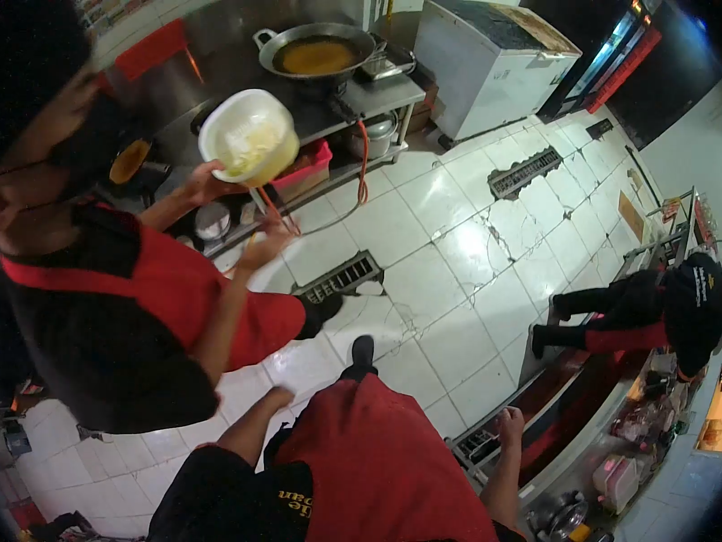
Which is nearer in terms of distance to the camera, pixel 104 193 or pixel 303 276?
pixel 104 193

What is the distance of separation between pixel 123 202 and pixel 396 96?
4.523 feet

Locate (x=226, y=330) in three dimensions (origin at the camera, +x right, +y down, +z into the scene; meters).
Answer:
(-0.251, 0.111, 0.468)

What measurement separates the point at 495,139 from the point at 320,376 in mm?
2101

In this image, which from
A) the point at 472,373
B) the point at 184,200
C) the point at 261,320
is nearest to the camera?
the point at 184,200

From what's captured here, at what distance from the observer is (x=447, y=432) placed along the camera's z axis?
1.399 meters

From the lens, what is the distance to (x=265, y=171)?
52.1 cm

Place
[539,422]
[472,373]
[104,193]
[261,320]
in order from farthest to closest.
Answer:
[472,373], [539,422], [104,193], [261,320]

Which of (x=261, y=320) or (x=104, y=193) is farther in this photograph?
(x=104, y=193)

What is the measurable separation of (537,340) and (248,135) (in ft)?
6.271

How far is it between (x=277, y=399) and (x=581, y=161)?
308.5 cm

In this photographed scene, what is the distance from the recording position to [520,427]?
0.531 metres

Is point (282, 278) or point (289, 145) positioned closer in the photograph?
point (289, 145)

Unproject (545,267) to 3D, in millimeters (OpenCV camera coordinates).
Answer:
(1304, -26, 1661)

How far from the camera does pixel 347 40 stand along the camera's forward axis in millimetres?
895

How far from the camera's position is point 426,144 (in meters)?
1.772

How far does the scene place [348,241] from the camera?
1.595 meters

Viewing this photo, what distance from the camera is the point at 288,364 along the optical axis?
1.439 m

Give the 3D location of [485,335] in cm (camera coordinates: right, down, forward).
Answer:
(75.3, 38.6, 153.9)

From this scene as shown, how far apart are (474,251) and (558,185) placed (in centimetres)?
117.0

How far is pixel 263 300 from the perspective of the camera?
30.77 inches

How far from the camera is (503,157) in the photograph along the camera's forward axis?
184.8 cm

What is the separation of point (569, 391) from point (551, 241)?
110.6cm
